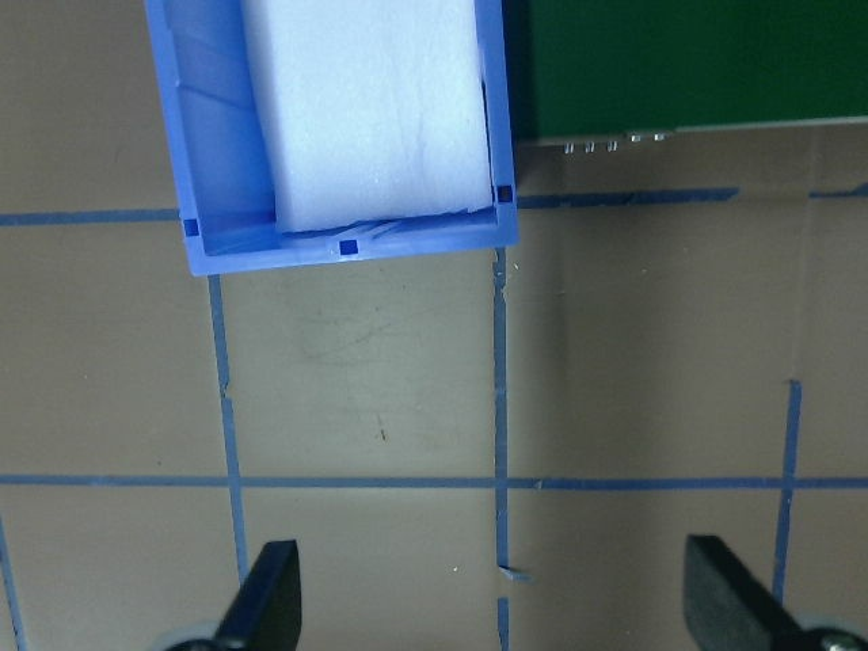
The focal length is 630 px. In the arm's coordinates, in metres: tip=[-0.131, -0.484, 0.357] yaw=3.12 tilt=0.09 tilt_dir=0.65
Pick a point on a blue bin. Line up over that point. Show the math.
Blue bin: at (224, 183)
Where the gripper would land: (488, 321)
Error right in the picture ≈ -0.173 m
Error up in the picture ≈ 0.110 m
Picture right, in the arm's axes = (cos(yaw), sin(yaw)) = (cos(3.12), sin(3.12)) = (-1.000, 0.022)
Picture up, in the arm's axes = (-sin(yaw), cos(yaw)) = (-0.022, -1.000)
Move = error right × picture right + error up × picture up = -0.173 × (-1.000, 0.022) + 0.110 × (-0.022, -1.000) = (0.171, -0.114) m
Goal = tip + move = (-0.131, -0.484) + (0.171, -0.114) = (0.040, -0.598) m
Length of the move = √(0.171² + (-0.114)²) = 0.206 m
Lined up before moving (within 0.02 m)? 0.206 ≥ 0.02, so no
